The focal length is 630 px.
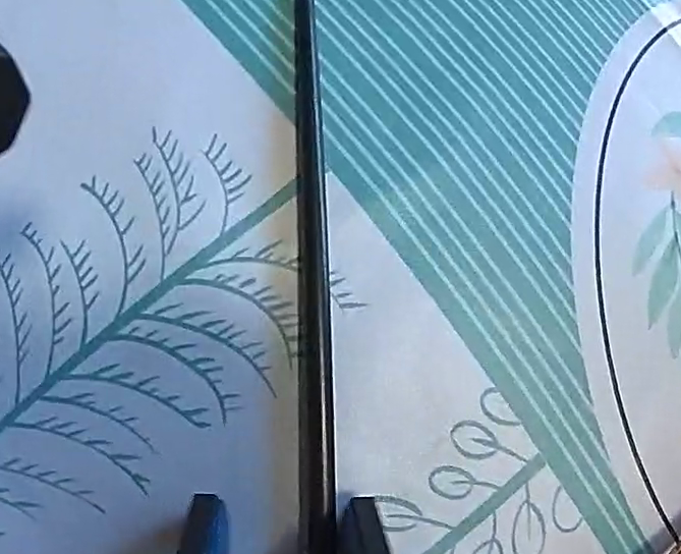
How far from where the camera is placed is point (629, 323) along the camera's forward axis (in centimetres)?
12.3

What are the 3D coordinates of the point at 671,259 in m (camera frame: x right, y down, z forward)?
(0.074, -0.006, 0.126)

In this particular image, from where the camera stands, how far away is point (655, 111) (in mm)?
133

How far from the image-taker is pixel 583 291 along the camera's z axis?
124 millimetres

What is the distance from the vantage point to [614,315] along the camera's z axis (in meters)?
0.12

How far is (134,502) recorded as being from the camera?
10.9 centimetres

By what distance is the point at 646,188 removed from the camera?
12.8 centimetres

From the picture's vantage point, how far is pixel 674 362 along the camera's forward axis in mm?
123

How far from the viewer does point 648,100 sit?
0.436 feet

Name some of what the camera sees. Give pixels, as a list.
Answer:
- black chopstick (315, 321)
